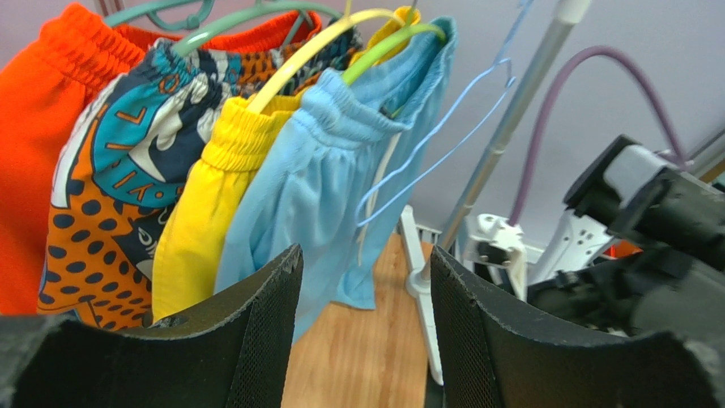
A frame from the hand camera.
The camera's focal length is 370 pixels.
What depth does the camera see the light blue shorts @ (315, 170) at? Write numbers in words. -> Twenty-eight centimetres
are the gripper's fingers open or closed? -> open
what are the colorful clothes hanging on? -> plastic hangers
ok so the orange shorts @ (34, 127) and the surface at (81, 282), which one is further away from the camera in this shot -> The surface at (81, 282)
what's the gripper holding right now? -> nothing
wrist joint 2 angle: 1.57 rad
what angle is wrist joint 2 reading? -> wrist joint 2 is reading 1.57 rad.
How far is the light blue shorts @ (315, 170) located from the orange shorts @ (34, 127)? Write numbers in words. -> Nineteen centimetres
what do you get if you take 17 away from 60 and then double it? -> you get 86, since 60 minus 17 is 43 and twice that is 86.
